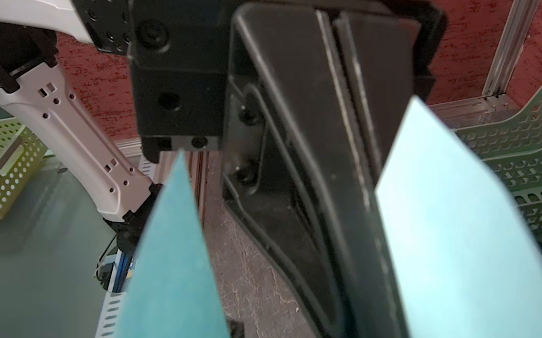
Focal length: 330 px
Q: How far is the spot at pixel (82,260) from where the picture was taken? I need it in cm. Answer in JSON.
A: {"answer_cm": 60.7}
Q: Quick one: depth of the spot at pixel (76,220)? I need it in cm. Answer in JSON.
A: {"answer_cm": 66.6}
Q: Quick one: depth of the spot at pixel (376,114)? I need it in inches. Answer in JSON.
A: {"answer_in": 2.7}
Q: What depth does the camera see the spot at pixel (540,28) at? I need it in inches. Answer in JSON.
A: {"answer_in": 25.2}
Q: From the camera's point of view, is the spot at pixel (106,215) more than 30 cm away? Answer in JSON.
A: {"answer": true}
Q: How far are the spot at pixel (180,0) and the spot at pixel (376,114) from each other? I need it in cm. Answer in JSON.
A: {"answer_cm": 5.2}
